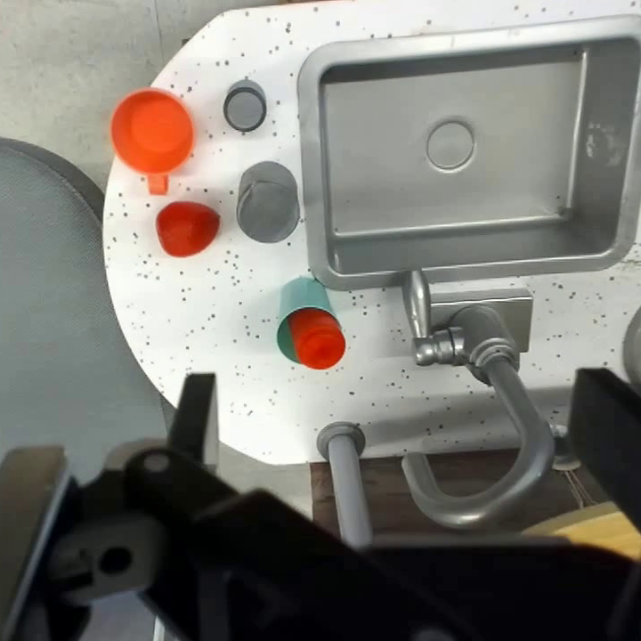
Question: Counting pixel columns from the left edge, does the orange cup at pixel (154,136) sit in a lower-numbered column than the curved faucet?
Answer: yes

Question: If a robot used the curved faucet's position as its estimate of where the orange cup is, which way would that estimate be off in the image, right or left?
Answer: right

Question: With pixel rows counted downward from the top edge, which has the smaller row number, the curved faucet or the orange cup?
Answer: the orange cup

